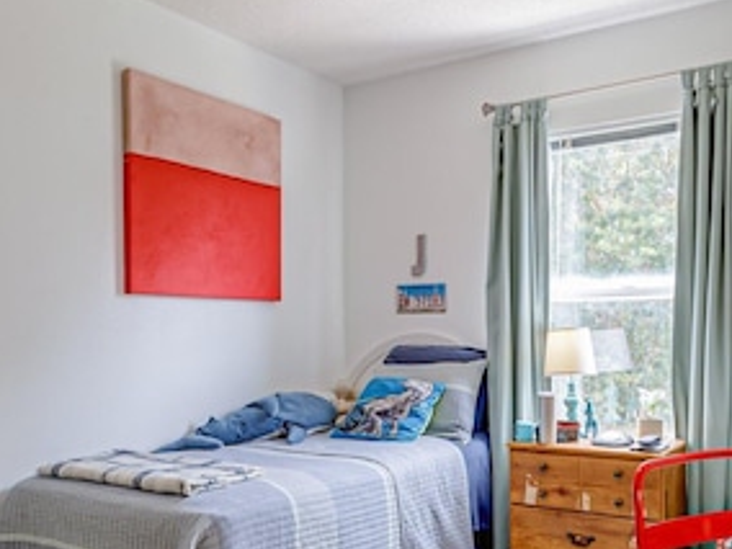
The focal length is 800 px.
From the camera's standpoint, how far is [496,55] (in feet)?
13.6

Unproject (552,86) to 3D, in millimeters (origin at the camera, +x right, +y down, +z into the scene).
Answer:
(930, -920, 3956)

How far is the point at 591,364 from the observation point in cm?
342

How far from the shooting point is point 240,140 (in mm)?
3983

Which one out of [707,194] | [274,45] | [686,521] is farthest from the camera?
[274,45]

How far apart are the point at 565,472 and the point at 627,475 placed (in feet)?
0.91

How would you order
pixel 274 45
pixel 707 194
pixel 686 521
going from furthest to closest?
pixel 274 45 → pixel 707 194 → pixel 686 521

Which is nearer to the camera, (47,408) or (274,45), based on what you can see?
(47,408)

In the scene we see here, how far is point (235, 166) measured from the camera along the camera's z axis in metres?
3.94

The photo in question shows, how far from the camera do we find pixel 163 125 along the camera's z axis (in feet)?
11.8

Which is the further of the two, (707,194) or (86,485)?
(707,194)

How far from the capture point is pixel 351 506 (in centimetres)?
285

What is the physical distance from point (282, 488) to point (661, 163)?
231 cm

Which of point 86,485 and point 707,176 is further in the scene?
point 707,176

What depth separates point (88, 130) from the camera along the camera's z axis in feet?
11.1

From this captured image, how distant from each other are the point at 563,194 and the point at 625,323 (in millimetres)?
722

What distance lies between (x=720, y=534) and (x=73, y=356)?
2.55 m

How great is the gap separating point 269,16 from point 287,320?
1.53 meters

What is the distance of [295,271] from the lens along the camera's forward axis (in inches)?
172

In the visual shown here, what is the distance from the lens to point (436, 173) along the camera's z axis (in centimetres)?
431

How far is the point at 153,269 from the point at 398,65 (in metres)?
1.81

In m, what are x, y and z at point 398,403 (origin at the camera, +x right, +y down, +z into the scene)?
(0.16, 0.62, 3.73)

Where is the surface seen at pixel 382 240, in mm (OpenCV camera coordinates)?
(103, -179, 4509)
